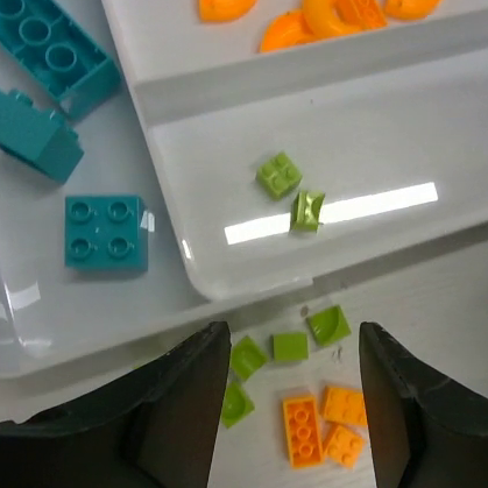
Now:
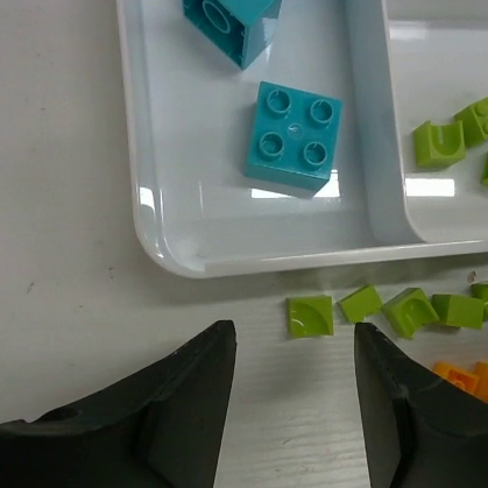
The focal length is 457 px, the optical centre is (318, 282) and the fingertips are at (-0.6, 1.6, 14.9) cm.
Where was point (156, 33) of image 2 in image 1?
out of view
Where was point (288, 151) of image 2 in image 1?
[97, 249]
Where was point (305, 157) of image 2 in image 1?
[111, 250]
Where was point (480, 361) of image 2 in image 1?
[327, 385]
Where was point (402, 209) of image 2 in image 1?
[190, 278]
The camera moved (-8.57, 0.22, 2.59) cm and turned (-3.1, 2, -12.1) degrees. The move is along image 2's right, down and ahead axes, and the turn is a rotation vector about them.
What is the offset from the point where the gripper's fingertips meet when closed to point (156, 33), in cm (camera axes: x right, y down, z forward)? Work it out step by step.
Match in image 1: out of view, so can't triangulate
Depth by eye: about 17.6 cm
Right of the camera = (x - centre x) * depth / focal length = (156 - 318) * 17.6 / 457 = -6.2 cm
Down from the camera = (y - centre y) * depth / focal length = (33 - 282) * 17.6 / 457 = -9.6 cm
From the fingertips = (right, down, depth) - fingertips = (-6.2, -9.6, 17.6) - (-0.6, 1.6, 14.9) = (-5.6, -11.2, 2.7) cm
Between the fingers? no
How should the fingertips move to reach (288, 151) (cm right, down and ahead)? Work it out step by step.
Match in image 1: (97, 249)
Lens distortion: small
Corrected for the turn = (97, 249) rotated by (3.1, -2, 12.1) degrees = (90, 175)
Parallax in x = 90 - 288 = -198 px
Pixels from centre = 90 - 318 = -228 px
Depth = (focal length * move right - pixels from centre * move ahead) / parallax = (457 * (-8.57) - (-228) * 2.59) / (-198) = (-3916.49 - (-590.52)) / (-198) = -3325.97 / (-198) = 16.8 cm
Right of the camera = (x - centre x) * depth / focal length = (288 - 318) * 16.8 / 457 = -1.1 cm
Down from the camera = (y - centre y) * depth / focal length = (151 - 282) * 16.8 / 457 = -4.8 cm
From the fingertips = (right, down, depth) - fingertips = (-1.1, -4.8, 16.8) - (-0.6, 1.6, 14.9) = (-0.5, -6.4, 1.9) cm
Between the fingers? no
